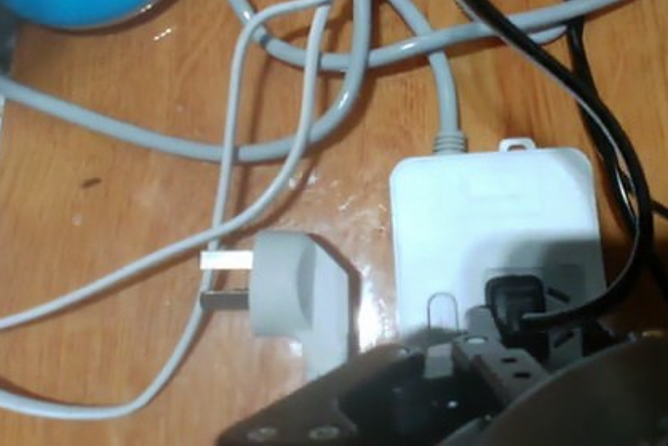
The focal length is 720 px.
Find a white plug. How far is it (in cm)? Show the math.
Pixel: (299, 304)
Edge pixels: (251, 325), (332, 261)
Size in pixels = √((332 - 251)² + (325 - 261)²) = 103 px
Physical size ≈ 3.4 cm
Depth = focal length · physical size / size in pixels = 720 · 3.4 / 103 = 23.8 cm
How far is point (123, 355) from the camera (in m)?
0.266
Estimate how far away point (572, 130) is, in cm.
27.9
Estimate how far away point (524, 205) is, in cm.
21.9
